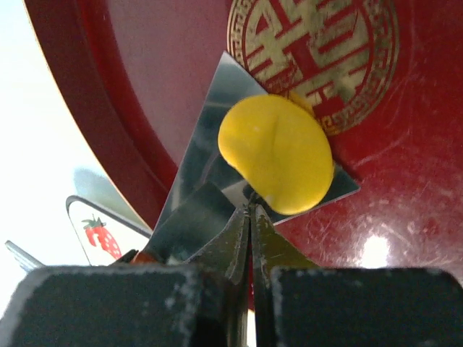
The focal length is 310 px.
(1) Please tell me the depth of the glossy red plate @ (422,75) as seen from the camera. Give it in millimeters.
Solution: 103
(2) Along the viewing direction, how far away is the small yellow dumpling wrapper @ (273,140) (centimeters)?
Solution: 13.7
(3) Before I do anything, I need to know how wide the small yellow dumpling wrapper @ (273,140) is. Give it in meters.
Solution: 0.056
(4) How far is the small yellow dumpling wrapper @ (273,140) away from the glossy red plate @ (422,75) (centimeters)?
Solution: 6.1
